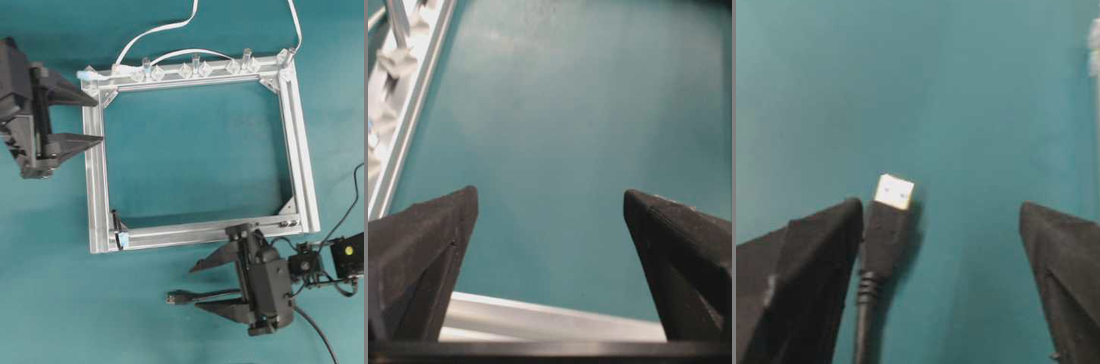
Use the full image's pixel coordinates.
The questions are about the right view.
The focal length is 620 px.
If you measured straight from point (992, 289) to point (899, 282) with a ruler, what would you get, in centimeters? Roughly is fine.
3 cm
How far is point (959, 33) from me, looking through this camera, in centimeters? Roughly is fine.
28 cm
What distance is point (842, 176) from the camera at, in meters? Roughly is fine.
0.23 m
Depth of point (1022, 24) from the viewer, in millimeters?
285 mm
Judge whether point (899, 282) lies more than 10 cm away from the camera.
yes
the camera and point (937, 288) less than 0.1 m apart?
no
